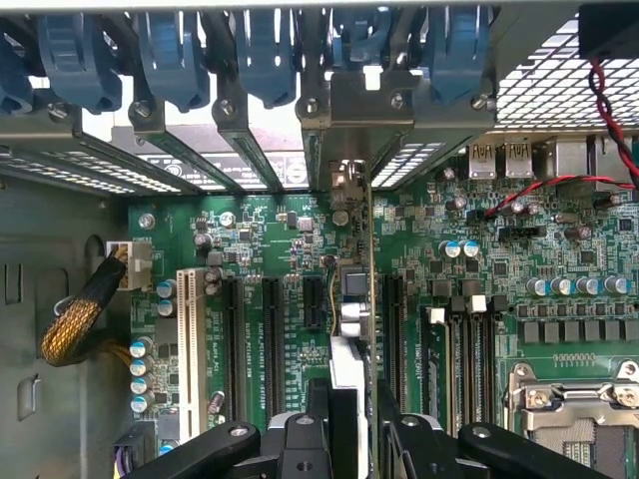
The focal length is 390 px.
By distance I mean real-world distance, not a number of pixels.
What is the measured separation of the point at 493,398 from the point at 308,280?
11.4 centimetres

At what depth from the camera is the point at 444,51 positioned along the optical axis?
81mm

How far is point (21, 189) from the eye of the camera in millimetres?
141

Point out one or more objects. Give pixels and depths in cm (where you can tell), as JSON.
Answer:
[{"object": "braided cable", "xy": [82, 318]}, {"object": "socket", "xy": [573, 404], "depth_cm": 19.8}, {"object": "gpu", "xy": [350, 330]}]

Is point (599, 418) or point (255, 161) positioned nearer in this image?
point (255, 161)

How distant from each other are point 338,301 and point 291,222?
0.048m

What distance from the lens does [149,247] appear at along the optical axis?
0.656 feet

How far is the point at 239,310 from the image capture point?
0.667 ft

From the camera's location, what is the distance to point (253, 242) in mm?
204

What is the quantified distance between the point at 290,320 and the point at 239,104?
5.21 inches

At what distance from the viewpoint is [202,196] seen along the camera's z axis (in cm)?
20.4

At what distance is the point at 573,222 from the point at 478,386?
10.0 cm

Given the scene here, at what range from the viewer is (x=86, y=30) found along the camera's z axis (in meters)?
0.080

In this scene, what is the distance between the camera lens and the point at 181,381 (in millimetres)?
192

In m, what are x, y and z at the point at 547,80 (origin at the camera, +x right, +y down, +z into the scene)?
(0.069, -0.050, 0.117)

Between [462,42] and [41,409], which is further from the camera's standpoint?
[41,409]

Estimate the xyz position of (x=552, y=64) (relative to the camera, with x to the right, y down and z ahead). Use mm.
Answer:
(65, -50, 108)

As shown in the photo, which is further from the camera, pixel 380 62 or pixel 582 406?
pixel 582 406
